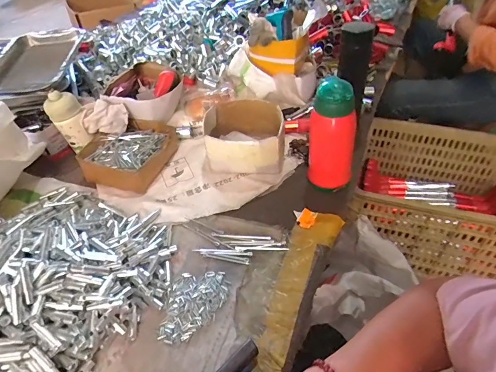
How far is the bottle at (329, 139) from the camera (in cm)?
57.8
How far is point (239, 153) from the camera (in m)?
0.654
